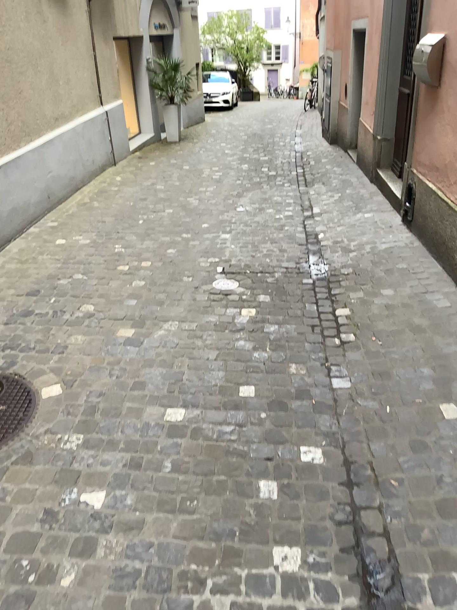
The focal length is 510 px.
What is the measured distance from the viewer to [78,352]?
281 centimetres

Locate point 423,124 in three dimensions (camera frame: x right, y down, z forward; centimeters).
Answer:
(149, -132, 383)

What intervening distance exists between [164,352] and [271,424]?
82 centimetres

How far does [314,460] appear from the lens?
2.04 meters

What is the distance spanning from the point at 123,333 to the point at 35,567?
1.51 metres

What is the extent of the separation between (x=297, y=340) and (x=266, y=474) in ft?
3.43

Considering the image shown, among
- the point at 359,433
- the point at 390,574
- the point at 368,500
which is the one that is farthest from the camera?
the point at 359,433

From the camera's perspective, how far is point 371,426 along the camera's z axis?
7.18ft

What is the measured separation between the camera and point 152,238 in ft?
14.4

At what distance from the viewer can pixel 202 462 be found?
80.0 inches

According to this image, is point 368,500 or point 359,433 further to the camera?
point 359,433

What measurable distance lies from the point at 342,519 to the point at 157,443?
808 mm

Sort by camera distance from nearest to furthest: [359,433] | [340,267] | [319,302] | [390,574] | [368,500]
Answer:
[390,574] < [368,500] < [359,433] < [319,302] < [340,267]

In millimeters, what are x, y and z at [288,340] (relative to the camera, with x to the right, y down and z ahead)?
(345, 242, 2885)

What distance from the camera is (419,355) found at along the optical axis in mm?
2635

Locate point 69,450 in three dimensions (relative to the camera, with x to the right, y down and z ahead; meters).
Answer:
(-0.66, 0.63, 2.11)

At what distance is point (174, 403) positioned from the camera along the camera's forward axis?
2389 mm

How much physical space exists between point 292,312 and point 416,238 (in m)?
1.53

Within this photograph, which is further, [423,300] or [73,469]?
[423,300]

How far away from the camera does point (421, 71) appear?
368 centimetres

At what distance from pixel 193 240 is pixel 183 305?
116cm

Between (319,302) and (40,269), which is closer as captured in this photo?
(319,302)

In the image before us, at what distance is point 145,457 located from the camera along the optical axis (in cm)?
207
